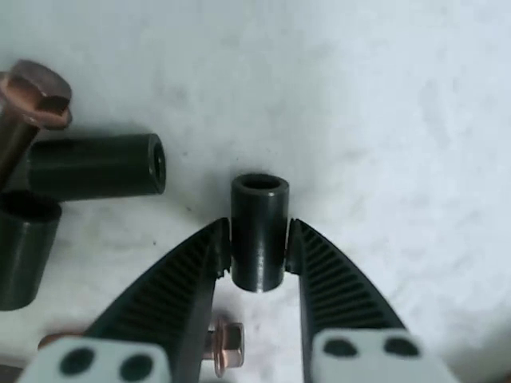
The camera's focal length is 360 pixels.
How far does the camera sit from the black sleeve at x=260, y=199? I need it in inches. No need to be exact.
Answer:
Approximately 5 in.
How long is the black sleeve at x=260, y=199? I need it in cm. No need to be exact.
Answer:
4 cm end to end.
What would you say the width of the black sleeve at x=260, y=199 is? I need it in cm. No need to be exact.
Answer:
It's about 2 cm across.
